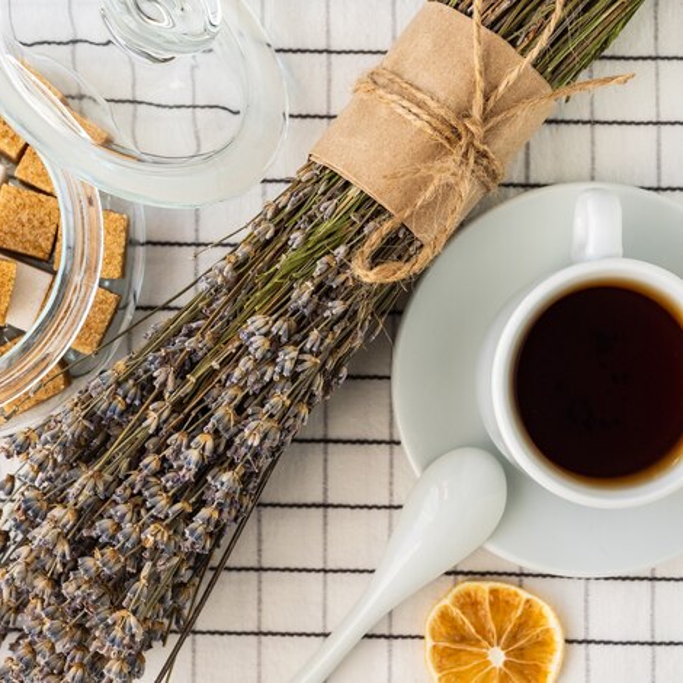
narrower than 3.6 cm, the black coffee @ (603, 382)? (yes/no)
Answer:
no
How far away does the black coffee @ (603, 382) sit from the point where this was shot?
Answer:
roughly 36.1 cm
